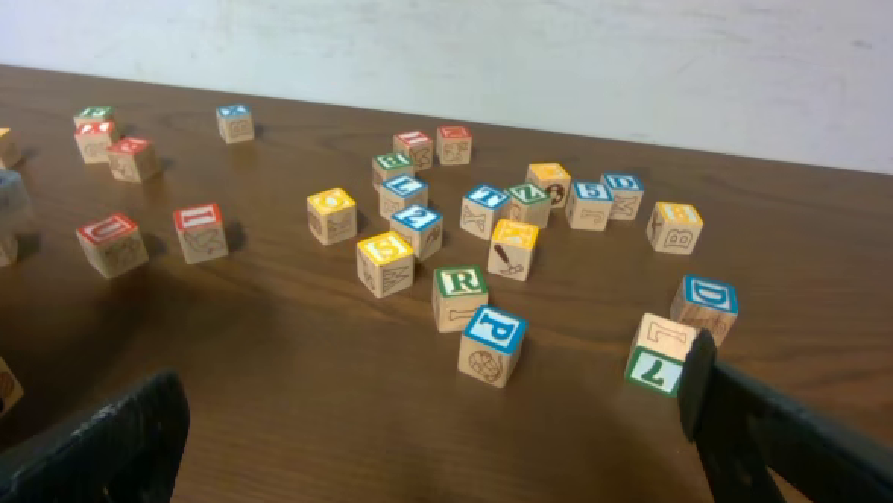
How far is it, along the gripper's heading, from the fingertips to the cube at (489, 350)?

About 149 mm, forward only.

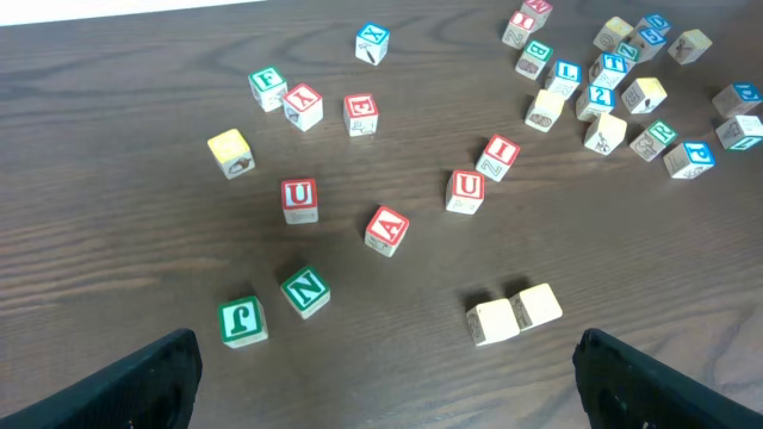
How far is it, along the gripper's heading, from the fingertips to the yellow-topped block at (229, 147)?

About 282 mm, forward only.

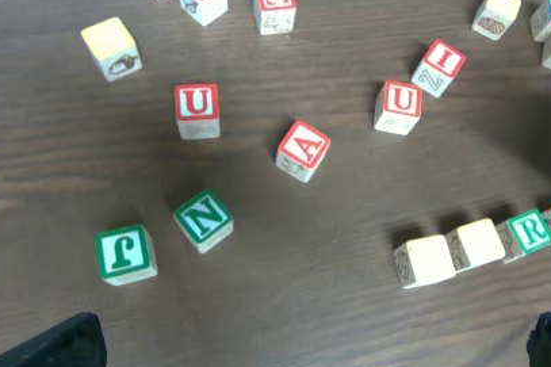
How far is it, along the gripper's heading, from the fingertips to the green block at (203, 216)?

About 180 mm, forward only.

